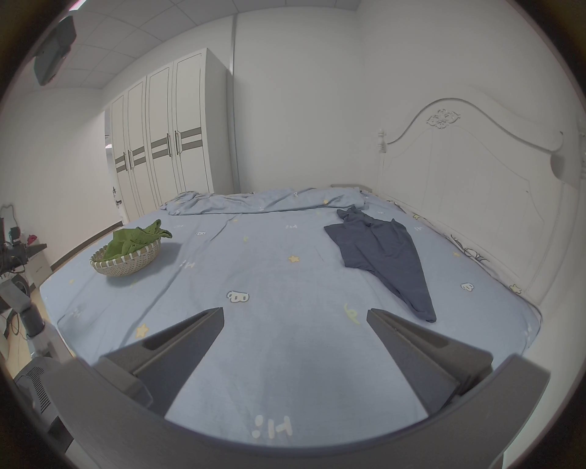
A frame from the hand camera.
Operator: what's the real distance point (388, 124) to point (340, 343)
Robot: 56 inches
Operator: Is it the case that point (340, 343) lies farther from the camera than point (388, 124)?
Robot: no
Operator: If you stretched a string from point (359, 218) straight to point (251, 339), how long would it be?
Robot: 25 inches
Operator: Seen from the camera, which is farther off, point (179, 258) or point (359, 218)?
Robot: point (359, 218)
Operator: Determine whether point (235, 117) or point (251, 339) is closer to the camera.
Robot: point (251, 339)
